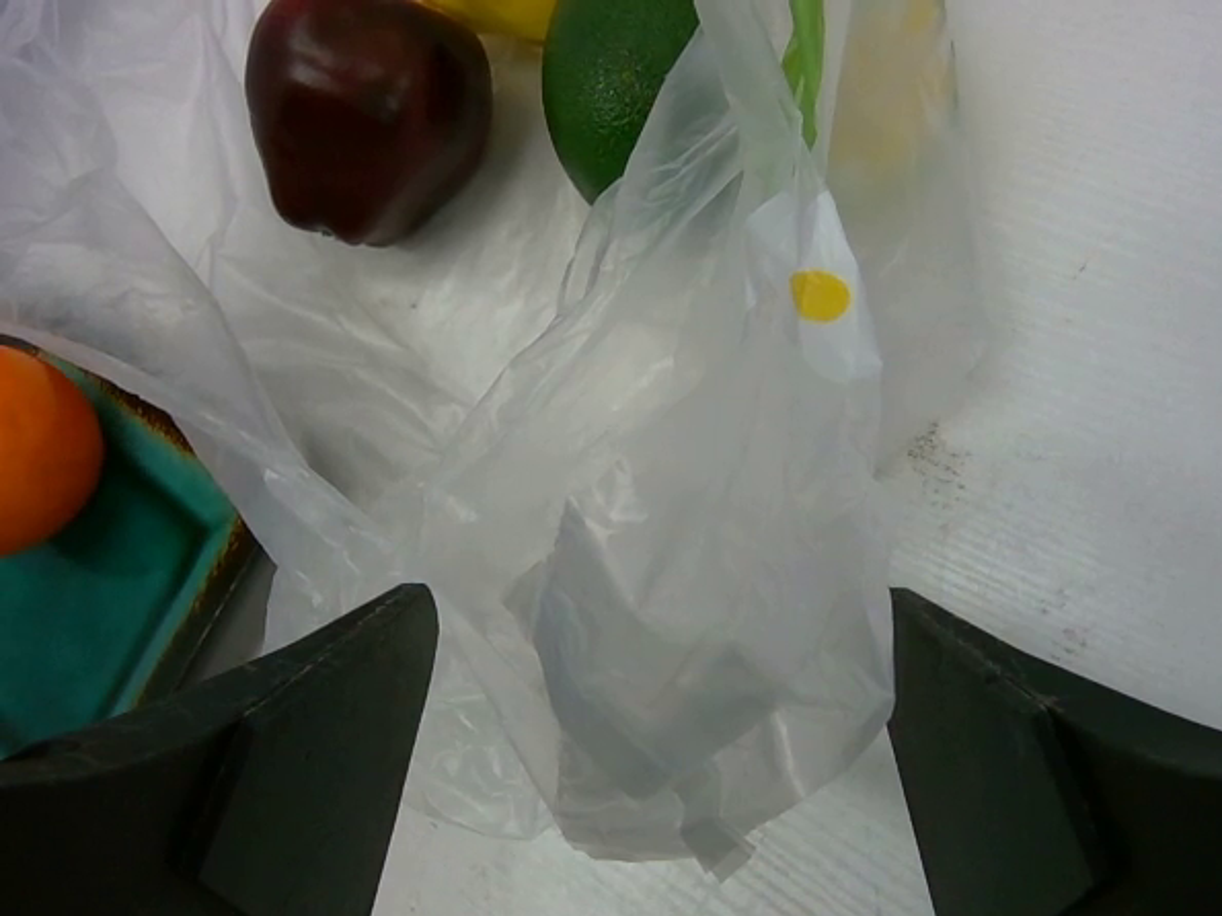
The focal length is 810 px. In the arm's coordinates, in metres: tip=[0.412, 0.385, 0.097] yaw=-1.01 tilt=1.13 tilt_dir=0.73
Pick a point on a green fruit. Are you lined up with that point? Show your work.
Green fruit: pixel (608, 50)
Where the gripper would land if it went straight down: (757, 630)
Error right in the picture ≈ -0.018 m
Error up in the picture ≈ 0.144 m
Picture right, in the arm's axes = (cos(yaw), sin(yaw)) = (cos(-1.01), sin(-1.01)) = (0.532, -0.847)
Picture up, in the arm's axes = (-sin(yaw), cos(yaw)) = (0.847, 0.532)
Move = error right · picture right + error up · picture up = -0.018 · (0.532, -0.847) + 0.144 · (0.847, 0.532) = (0.112, 0.092) m
Goal = tip + move = (0.412, 0.385) + (0.112, 0.092) = (0.524, 0.477) m
Distance to move = √(0.112² + 0.092²) = 0.145 m
Lined up (within 0.02 m)? 0.145 ≥ 0.02, so no
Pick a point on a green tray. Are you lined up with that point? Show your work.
Green tray: pixel (111, 606)
Where the gripper would land if it went straight down: (757, 630)
Error right in the picture ≈ -0.245 m
Error up in the picture ≈ 0.014 m
Picture right, in the arm's axes = (cos(yaw), sin(yaw)) = (cos(-1.01), sin(-1.01)) = (0.532, -0.847)
Picture up, in the arm's axes = (-sin(yaw), cos(yaw)) = (0.847, 0.532)
Move = error right · picture right + error up · picture up = -0.245 · (0.532, -0.847) + 0.014 · (0.847, 0.532) = (-0.118, 0.215) m
Goal = tip + move = (0.412, 0.385) + (-0.118, 0.215) = (0.294, 0.600) m
Distance to move = √((-0.118)² + 0.215²) = 0.245 m
Lined up (within 0.02 m)? 0.245 ≥ 0.02, so no
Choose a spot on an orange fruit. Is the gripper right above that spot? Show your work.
Orange fruit: pixel (52, 446)
Where the gripper would land if it went straight down: (757, 630)
Error right in the picture ≈ -0.245 m
Error up in the picture ≈ 0.069 m
Picture right, in the arm's axes = (cos(yaw), sin(yaw)) = (cos(-1.01), sin(-1.01)) = (0.532, -0.847)
Picture up, in the arm's axes = (-sin(yaw), cos(yaw)) = (0.847, 0.532)
Move = error right · picture right + error up · picture up = -0.245 · (0.532, -0.847) + 0.069 · (0.847, 0.532) = (-0.072, 0.244) m
Goal = tip + move = (0.412, 0.385) + (-0.072, 0.244) = (0.340, 0.629) m
Distance to move = √((-0.072)² + 0.244²) = 0.254 m
Lined up (within 0.02 m)? 0.254 ≥ 0.02, so no
